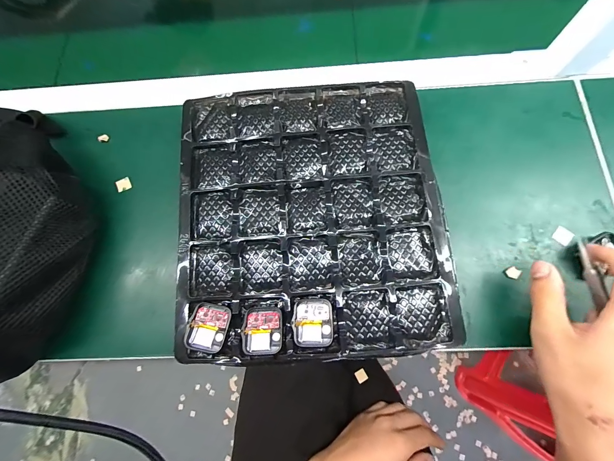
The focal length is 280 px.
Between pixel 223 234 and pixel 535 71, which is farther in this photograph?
pixel 535 71

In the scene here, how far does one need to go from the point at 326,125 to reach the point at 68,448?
1239 millimetres

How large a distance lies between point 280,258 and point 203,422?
87.6 centimetres

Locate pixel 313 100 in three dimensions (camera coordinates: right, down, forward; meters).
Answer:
(0.008, -0.150, 0.327)

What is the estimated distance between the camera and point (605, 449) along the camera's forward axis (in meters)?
0.20

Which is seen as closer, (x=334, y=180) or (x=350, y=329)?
(x=350, y=329)

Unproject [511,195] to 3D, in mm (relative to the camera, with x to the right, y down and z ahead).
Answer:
(220, -37, 304)

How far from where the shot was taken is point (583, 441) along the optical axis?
0.686 ft

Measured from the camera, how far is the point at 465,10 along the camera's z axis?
70.3 centimetres

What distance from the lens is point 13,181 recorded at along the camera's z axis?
250 millimetres

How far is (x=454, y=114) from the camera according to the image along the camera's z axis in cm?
32.0

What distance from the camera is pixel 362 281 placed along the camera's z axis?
275mm

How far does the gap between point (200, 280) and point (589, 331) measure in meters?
0.33

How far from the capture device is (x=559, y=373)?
21.7 centimetres

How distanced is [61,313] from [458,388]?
1.02 m

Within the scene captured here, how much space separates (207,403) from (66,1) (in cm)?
111.3

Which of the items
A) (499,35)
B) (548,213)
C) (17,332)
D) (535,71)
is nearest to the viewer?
(17,332)

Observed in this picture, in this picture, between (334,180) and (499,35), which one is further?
(499,35)

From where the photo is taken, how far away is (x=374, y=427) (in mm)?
342

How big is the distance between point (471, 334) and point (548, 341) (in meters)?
0.06

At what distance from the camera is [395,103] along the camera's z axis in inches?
12.56

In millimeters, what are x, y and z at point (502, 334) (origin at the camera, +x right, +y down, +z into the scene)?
(192, 101, 277)

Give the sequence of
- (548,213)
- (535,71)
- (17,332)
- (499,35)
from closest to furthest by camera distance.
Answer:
(17,332)
(548,213)
(535,71)
(499,35)
